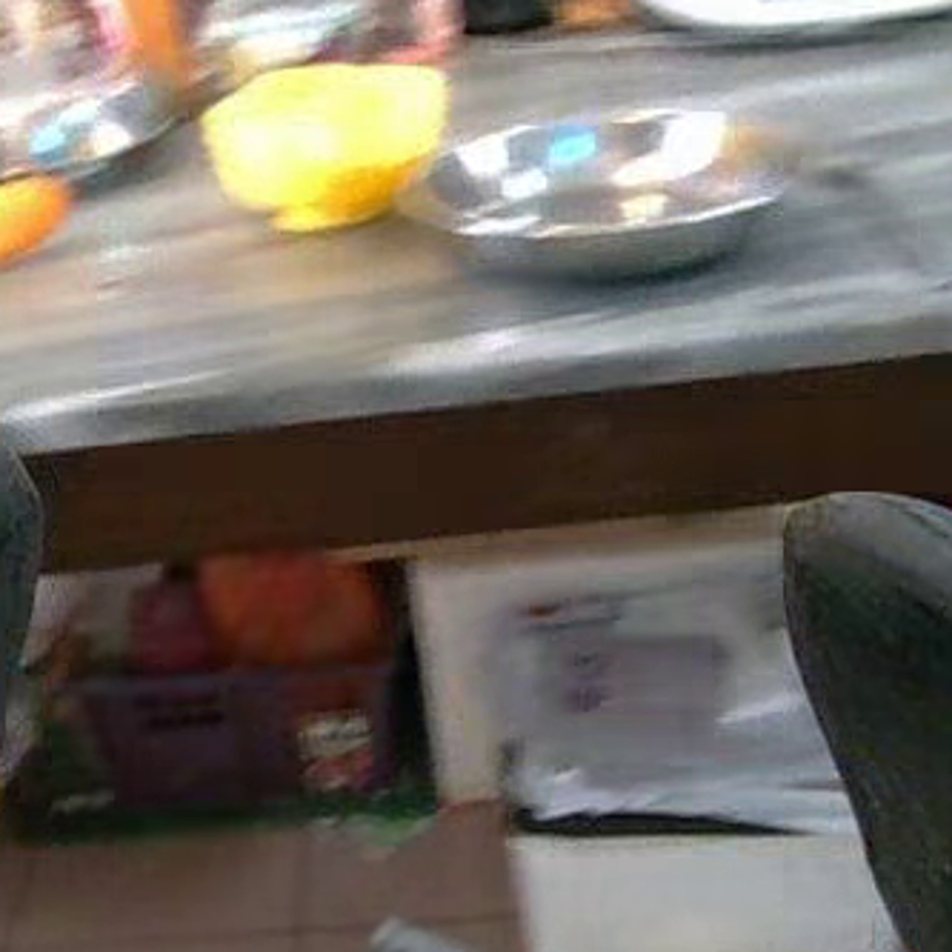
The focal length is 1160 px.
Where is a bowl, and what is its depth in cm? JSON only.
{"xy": [315, 144], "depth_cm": 51.2}
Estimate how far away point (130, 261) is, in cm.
54.7
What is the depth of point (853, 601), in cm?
9.0
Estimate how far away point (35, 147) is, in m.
0.64
